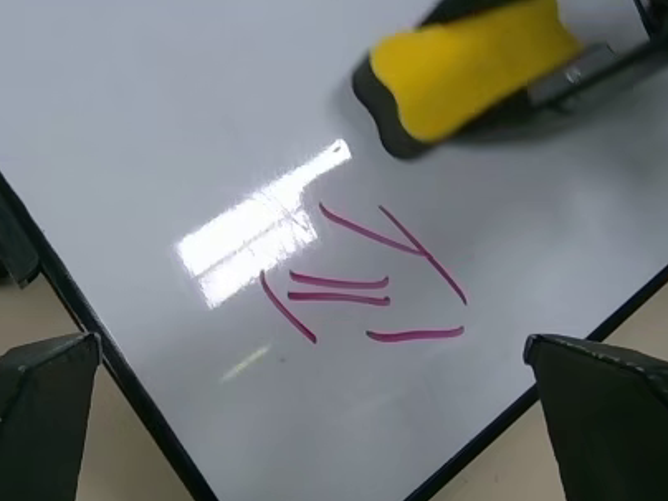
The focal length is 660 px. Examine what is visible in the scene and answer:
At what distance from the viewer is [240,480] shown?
16.6 cm

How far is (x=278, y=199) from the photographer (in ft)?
0.635

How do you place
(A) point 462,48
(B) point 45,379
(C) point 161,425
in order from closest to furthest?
(B) point 45,379, (C) point 161,425, (A) point 462,48

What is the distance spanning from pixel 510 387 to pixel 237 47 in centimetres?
13.4

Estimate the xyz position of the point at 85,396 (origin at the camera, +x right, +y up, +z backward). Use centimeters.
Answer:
(-3.8, -2.2, -9.5)

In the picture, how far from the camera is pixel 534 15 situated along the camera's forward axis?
216mm

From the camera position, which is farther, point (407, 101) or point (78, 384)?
point (407, 101)

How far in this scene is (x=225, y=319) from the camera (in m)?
0.177

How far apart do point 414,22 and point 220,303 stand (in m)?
0.121

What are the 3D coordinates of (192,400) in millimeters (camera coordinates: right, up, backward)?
(-37, -40, -168)

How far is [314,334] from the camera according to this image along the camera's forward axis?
186 mm

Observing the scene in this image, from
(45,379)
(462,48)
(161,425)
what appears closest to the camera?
(45,379)

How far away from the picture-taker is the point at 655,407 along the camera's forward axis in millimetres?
76

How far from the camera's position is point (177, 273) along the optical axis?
0.576 feet

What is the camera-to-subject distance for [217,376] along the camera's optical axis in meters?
0.172

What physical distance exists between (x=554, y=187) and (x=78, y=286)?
0.160 m

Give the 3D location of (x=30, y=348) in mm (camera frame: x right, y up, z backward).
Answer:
(-43, -14, -87)

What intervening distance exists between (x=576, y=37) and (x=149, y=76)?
0.140 m

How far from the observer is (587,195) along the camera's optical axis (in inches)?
9.33

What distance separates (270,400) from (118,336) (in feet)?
0.147

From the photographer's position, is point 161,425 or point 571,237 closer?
point 161,425

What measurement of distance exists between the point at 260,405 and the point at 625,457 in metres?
0.110

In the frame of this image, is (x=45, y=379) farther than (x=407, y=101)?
No
